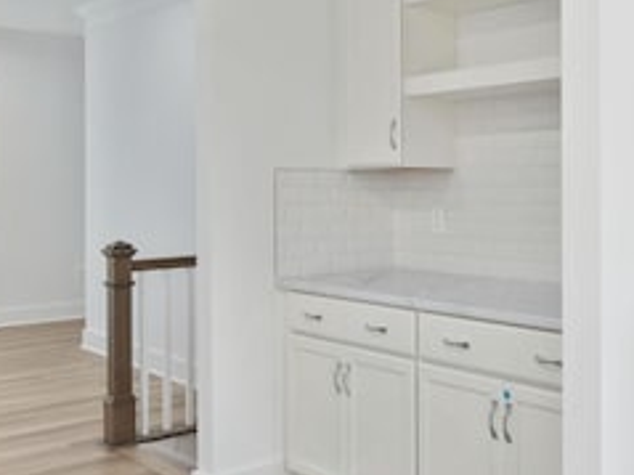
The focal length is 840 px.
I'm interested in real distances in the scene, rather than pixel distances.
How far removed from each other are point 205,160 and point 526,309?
1.52 meters

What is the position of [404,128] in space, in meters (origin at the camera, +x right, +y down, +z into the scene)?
(0.38, -0.47, 3.56)

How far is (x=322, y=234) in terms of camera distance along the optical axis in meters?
3.91

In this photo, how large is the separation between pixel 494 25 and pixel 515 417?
1.73m

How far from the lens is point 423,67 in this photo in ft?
11.8

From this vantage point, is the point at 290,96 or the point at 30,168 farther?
the point at 30,168

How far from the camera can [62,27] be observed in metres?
8.23

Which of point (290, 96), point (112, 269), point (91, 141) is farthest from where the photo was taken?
point (91, 141)

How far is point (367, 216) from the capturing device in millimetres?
4039

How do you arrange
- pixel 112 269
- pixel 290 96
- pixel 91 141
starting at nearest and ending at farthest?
pixel 290 96 → pixel 112 269 → pixel 91 141

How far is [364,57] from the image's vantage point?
3.69m

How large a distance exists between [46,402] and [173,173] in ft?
5.31

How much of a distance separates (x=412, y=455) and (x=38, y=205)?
6.36 m

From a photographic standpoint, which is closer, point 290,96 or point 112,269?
point 290,96

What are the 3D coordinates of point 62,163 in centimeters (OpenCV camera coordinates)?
(-233, -76, 878)

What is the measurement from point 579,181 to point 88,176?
20.0 ft

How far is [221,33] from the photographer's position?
355 centimetres

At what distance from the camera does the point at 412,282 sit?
3.56m

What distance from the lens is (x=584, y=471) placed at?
199 cm

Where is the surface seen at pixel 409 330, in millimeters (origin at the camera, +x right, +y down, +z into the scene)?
(349, 331, 3092)

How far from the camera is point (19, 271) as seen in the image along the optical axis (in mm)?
8658

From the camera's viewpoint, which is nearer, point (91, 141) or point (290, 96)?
point (290, 96)

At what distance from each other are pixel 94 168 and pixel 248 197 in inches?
158
